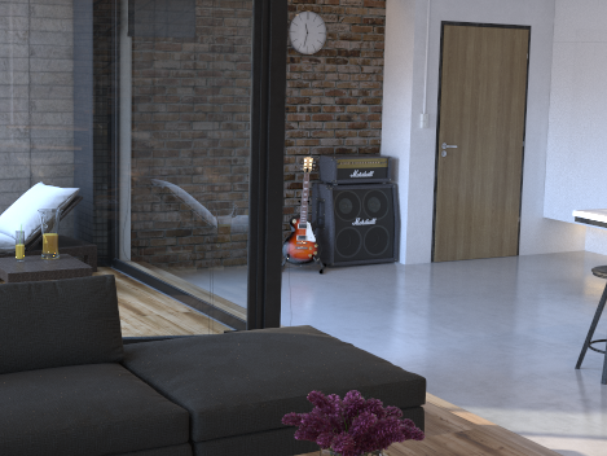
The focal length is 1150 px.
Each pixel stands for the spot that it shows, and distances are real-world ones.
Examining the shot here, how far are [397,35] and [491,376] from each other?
4.25m

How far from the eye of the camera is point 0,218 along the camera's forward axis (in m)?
6.13

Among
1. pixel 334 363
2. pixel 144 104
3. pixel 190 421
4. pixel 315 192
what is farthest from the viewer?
pixel 315 192

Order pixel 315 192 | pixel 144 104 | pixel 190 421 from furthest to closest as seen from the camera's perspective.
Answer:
1. pixel 315 192
2. pixel 144 104
3. pixel 190 421

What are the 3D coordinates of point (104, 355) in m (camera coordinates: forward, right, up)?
(4.63, -0.79, -0.51)

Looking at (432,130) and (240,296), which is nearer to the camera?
(240,296)

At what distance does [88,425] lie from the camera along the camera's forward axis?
12.9ft

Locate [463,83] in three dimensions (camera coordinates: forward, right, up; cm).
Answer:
(1007, 142, 128)

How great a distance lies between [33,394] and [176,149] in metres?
2.37

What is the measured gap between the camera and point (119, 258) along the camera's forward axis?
6.29 meters

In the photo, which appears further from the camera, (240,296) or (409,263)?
(409,263)

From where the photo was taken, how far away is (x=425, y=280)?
30.8ft

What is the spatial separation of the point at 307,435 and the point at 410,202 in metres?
6.88

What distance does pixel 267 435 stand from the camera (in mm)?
4257

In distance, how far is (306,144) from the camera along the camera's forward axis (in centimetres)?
994

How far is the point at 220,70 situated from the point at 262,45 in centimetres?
26

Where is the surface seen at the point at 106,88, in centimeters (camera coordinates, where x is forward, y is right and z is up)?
(614, -103, 73)

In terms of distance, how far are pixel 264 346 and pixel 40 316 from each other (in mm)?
930

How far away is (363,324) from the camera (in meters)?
7.79

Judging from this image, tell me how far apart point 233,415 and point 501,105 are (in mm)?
6714

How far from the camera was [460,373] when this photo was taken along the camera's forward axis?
663 cm

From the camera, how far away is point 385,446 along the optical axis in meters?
3.29
